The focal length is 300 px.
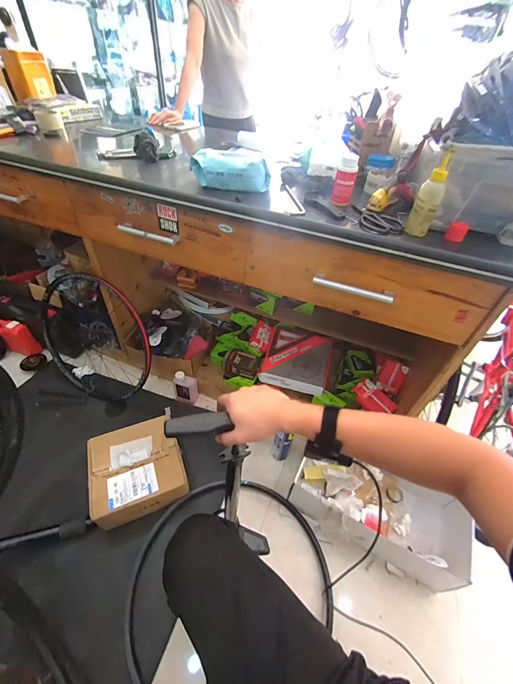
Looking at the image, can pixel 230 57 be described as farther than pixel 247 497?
Yes

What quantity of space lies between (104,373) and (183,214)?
85.6cm

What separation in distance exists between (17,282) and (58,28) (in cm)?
165.4

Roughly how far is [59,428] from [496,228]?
156.0 cm

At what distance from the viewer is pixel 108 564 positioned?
0.911 metres

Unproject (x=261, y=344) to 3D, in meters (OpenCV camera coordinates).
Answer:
(0.018, 0.011, 1.210)

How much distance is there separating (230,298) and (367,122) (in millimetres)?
734

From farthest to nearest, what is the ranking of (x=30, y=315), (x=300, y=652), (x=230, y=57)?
(x=230, y=57), (x=30, y=315), (x=300, y=652)

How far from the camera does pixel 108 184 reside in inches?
31.45

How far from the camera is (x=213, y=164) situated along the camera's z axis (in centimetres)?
67.8

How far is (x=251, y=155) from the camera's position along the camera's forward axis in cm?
101.0

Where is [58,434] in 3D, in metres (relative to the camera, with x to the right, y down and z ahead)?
(-0.814, 0.379, 1.211)

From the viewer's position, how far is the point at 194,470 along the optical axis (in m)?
1.089

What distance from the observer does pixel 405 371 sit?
1.041 meters

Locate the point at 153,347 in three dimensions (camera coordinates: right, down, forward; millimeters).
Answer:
(-411, 23, 1181)

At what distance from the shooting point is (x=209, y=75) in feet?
4.929

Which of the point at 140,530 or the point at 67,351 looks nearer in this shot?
the point at 140,530

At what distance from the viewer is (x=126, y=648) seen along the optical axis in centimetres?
73.8

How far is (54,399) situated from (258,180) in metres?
1.260

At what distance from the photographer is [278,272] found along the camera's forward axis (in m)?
0.757

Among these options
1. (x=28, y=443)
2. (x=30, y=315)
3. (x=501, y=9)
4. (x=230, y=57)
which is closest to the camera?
(x=501, y=9)

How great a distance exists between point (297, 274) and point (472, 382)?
1.250 m
